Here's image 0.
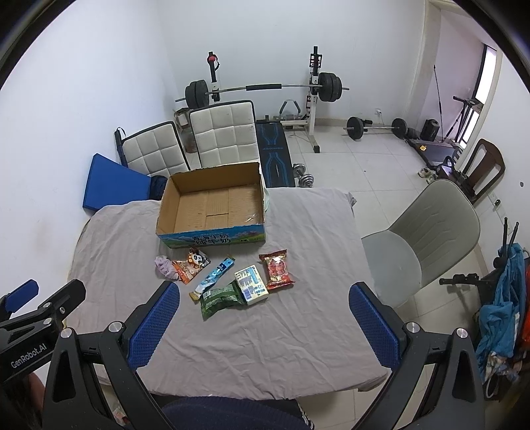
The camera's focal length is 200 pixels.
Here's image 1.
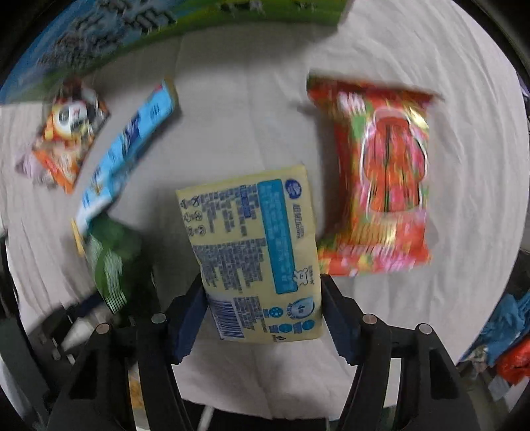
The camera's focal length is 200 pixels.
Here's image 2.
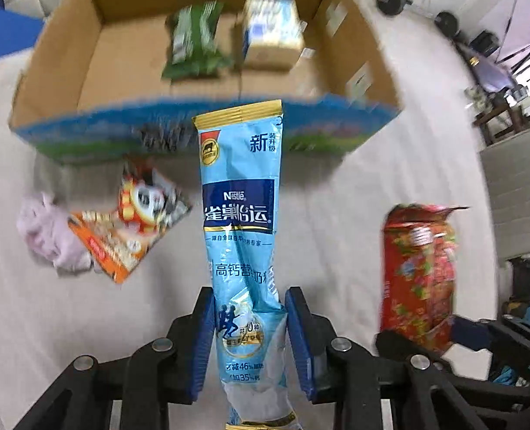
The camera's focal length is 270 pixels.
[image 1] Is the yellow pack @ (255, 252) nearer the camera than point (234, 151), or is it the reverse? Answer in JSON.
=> {"answer": "yellow pack @ (255, 252)"}
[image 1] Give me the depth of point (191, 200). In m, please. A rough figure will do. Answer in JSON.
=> {"answer_m": 0.08}
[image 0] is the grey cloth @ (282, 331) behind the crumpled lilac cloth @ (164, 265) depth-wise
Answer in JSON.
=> {"answer": false}
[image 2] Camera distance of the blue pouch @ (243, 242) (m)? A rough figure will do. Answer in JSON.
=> {"answer_m": 0.09}
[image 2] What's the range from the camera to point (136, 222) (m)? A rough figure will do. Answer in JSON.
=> {"answer_m": 0.21}
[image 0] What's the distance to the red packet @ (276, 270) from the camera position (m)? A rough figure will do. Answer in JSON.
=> {"answer_m": 0.57}
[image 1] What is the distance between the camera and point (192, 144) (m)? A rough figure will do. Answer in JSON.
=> {"answer_m": 0.11}
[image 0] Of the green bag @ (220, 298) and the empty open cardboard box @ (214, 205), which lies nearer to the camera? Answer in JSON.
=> {"answer": "green bag"}
